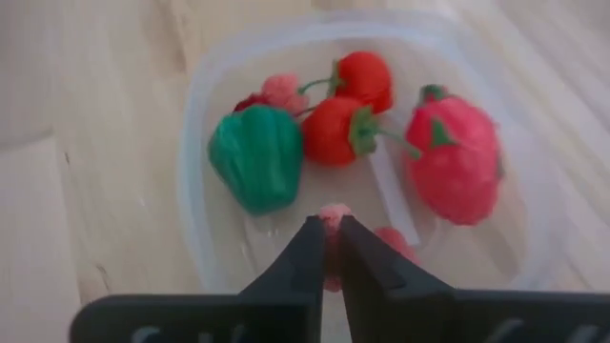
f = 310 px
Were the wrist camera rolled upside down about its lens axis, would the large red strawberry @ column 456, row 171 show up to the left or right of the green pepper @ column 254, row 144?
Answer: Left
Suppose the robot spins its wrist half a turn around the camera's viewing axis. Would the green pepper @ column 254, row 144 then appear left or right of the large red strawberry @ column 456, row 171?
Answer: Right
